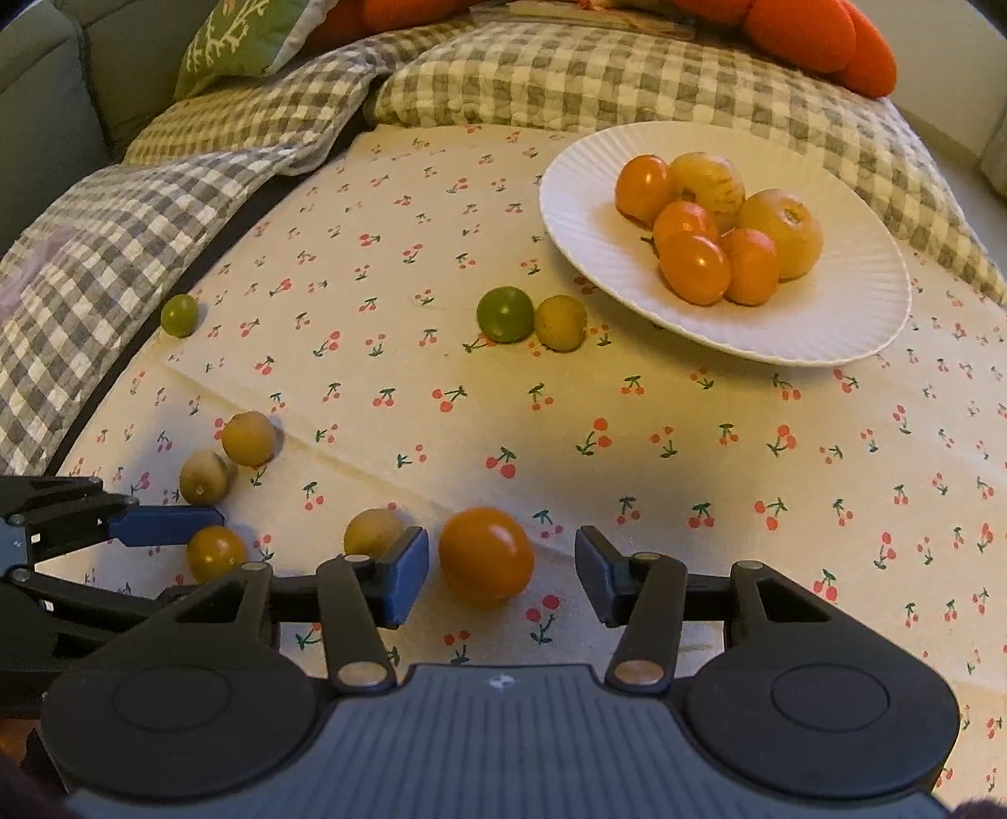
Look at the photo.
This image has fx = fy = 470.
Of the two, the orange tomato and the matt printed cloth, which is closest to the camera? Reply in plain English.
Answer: The nearer one is the orange tomato.
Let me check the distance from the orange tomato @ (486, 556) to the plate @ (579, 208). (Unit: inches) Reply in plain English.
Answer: About 7.3 in apart.
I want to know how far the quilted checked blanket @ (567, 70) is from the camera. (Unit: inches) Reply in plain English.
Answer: About 11.6 in.
